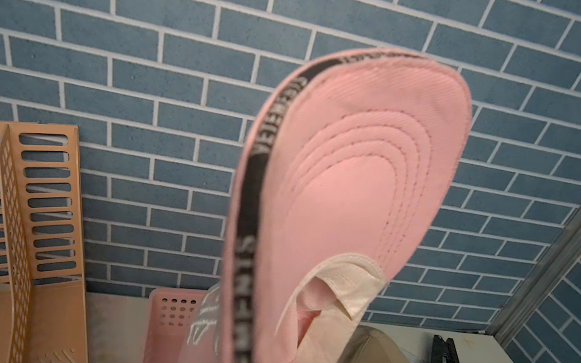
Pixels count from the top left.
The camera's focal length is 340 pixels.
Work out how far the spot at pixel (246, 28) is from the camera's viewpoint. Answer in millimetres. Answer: 428 mm.
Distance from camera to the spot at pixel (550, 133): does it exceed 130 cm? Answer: No.
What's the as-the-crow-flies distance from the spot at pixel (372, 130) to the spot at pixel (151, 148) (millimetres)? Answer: 427 mm.
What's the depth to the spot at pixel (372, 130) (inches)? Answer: 4 in.
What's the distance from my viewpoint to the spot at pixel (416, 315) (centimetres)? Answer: 73 cm.
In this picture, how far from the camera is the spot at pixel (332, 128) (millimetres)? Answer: 96 mm.
